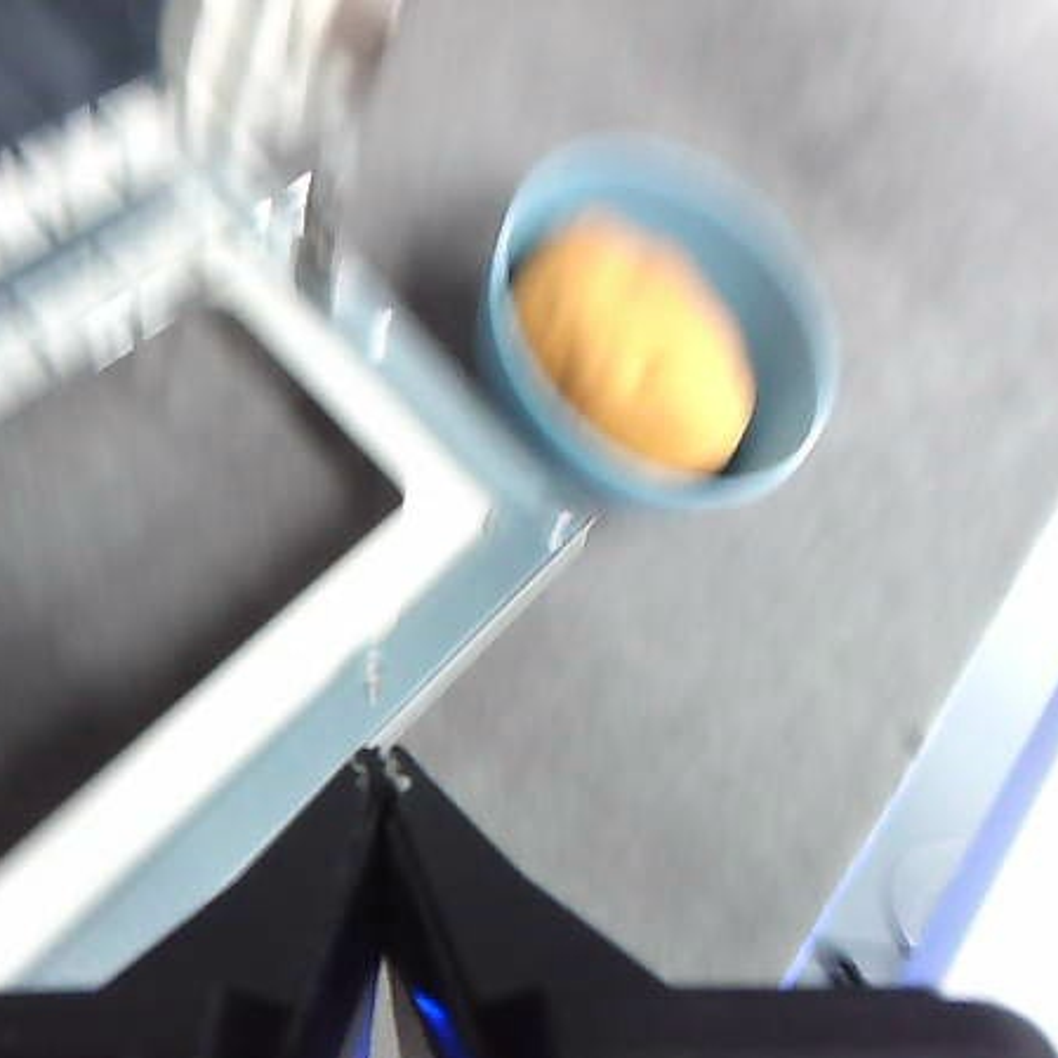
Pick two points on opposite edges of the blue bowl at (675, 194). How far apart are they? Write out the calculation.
True span ~ 12.2 cm
Edges: (515, 196), (801, 460)
Span in the image = sqrt((801 - 515)**2 + (460 - 196)**2) = 389 px
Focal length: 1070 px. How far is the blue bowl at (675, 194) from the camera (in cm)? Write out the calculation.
Depth = focal length * true span / span in the image = 1070 * 12.2 / 389 = 33.6 cm
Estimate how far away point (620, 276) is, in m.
0.342
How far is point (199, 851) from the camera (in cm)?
25.5
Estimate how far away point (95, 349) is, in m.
0.337
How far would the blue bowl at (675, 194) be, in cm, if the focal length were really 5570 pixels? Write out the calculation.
Depth = focal length * true span / span in the image = 5570 * 12.2 / 389 = 174.7 cm
